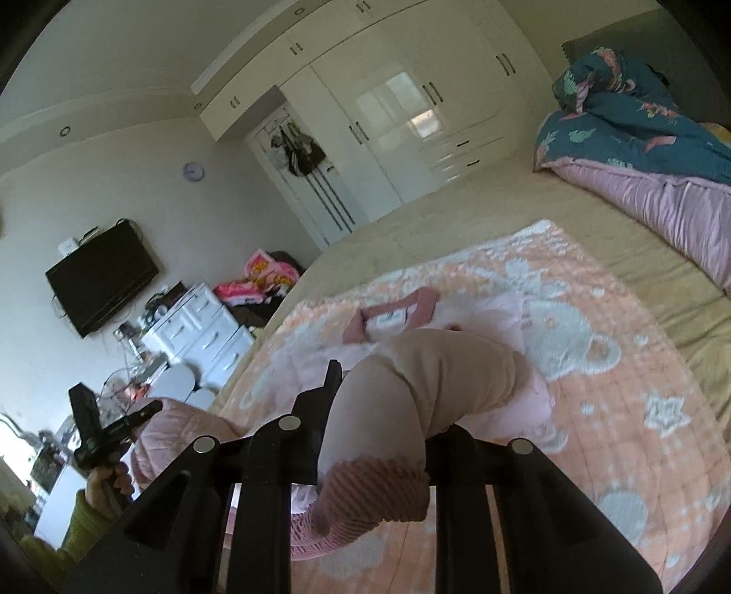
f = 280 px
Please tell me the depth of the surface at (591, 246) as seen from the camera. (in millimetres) The camera is 442 millimetres from the surface at (591, 246).
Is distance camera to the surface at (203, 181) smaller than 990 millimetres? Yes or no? No.
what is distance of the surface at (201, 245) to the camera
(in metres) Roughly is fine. Close to 2.10 metres.
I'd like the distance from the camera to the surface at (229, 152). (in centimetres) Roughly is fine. Depth: 269 centimetres.
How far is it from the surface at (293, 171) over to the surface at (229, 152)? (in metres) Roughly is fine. It's about 0.85 metres.
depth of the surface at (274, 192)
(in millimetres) 3243 millimetres.
